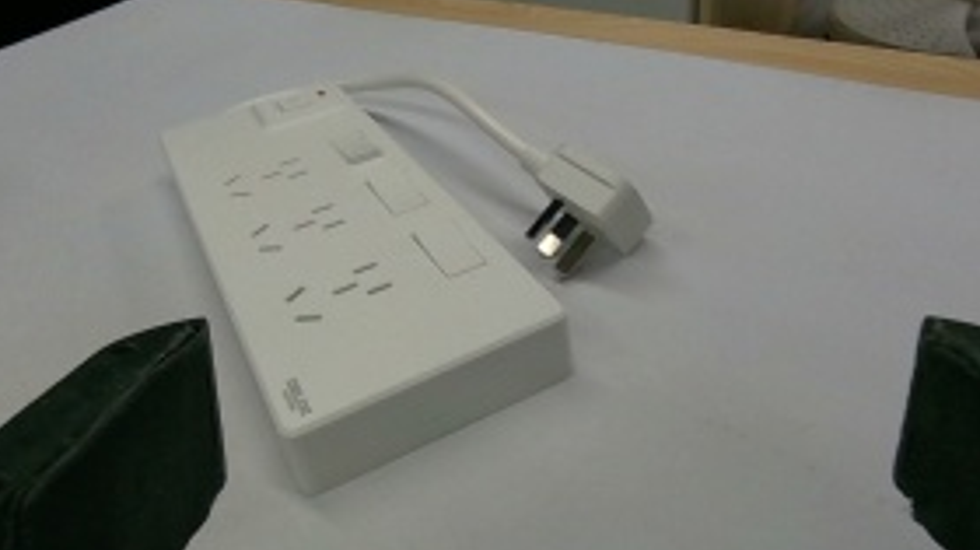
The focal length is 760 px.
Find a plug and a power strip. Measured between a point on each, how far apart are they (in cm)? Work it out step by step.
Plug: pixel (593, 215), depth ≈ 25.1 cm
Power strip: pixel (397, 324), depth ≈ 21.9 cm
Gap in the image plane ≈ 7.0 cm
Depth gap = 25.1 − 21.9 = 3.2 cm
Straight-line distance = √(gap in the image plane² + depth gap²) = √(7.0² + 3.2²) = 7.7 cm
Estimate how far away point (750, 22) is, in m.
1.64
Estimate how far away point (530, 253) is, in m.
0.28
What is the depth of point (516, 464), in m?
0.21
